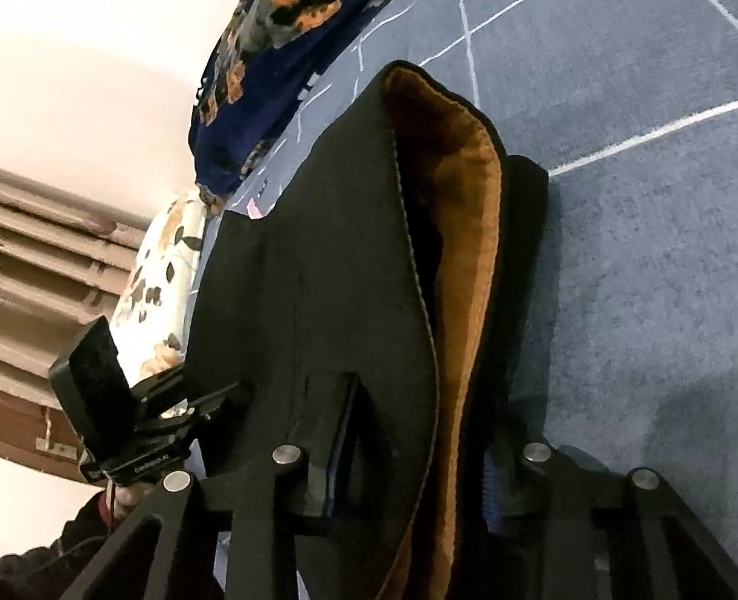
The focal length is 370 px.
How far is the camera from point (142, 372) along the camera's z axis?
0.828 metres

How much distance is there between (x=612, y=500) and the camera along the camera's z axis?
5.7 cm

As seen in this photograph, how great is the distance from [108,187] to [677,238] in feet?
4.566

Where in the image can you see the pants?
[349, 270]

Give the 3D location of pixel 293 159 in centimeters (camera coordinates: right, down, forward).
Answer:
(-8.5, -15.3, 38.3)

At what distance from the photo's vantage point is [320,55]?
1.230 feet

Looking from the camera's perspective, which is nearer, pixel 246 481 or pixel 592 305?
pixel 246 481

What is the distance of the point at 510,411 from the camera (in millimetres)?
110

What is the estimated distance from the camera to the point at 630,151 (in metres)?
0.090

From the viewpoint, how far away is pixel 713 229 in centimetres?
6.5

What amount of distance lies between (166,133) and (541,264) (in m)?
0.975

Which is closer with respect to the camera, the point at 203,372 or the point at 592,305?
the point at 592,305

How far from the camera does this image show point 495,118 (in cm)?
14.6

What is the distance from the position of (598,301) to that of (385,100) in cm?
8.9

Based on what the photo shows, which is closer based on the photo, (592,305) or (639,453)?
(639,453)

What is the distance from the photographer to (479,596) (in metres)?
0.087

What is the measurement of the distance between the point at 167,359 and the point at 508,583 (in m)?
0.907

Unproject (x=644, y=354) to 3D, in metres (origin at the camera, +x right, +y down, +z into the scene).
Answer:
(0.073, 0.016, 0.078)
